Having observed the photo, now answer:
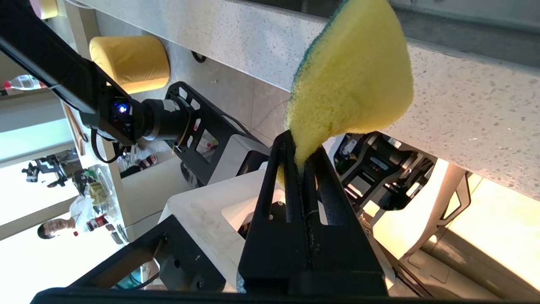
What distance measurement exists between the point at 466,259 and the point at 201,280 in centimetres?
130.7

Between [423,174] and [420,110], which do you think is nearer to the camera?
[420,110]

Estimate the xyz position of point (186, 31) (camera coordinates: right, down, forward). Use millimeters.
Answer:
(-156, -228, 504)

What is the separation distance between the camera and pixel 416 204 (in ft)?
3.179

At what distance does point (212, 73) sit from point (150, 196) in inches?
36.77

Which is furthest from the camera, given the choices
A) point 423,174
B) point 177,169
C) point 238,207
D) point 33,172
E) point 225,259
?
point 33,172

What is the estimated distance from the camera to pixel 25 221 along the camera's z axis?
3613 millimetres

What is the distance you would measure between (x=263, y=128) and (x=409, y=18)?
53.63 inches

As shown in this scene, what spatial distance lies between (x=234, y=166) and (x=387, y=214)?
0.787 metres

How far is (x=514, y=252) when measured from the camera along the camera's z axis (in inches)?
40.36

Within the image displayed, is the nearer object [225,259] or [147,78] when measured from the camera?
[225,259]

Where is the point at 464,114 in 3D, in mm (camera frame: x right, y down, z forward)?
(183, -37, 253)

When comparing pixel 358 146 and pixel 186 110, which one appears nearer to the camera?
pixel 186 110

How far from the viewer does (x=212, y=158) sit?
57.0 centimetres

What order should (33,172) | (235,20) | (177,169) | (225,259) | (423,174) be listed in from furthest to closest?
(33,172), (177,169), (423,174), (235,20), (225,259)

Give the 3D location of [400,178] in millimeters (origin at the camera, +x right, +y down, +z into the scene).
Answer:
(509, 94, 1055)

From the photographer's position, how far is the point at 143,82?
2182 millimetres

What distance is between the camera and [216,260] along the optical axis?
0.846 ft

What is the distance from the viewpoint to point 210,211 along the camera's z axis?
0.312 m

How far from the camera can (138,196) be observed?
1.701 m

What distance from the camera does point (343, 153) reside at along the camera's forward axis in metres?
1.127

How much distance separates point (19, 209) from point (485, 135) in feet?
17.027

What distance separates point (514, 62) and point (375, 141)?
2.735ft
